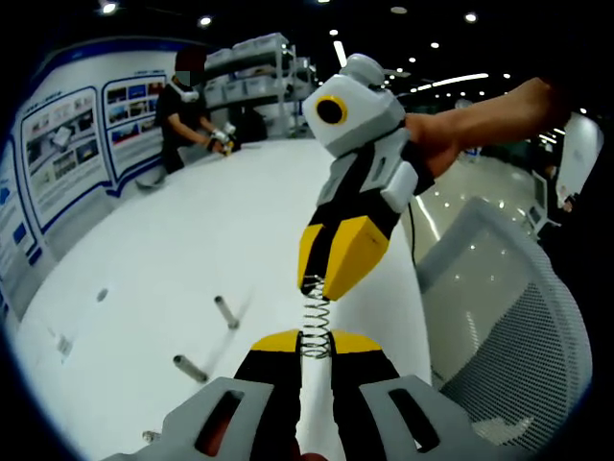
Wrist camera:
<question>The point at (241,196) or the point at (429,167), farther from camera?</question>
<answer>point at (241,196)</answer>
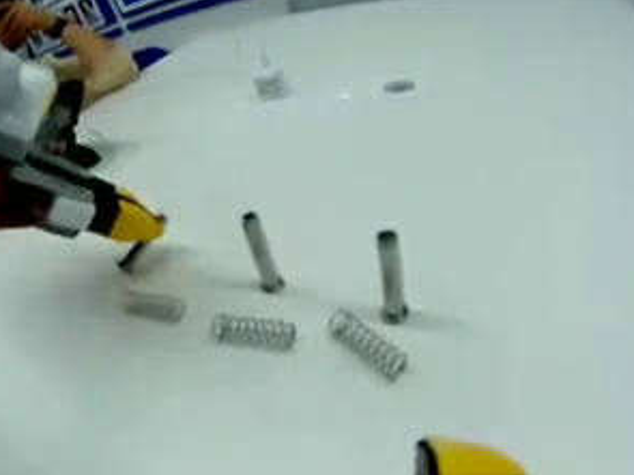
<question>The point at (473,29) or the point at (130,254), farther from camera?</question>
<answer>point at (473,29)</answer>
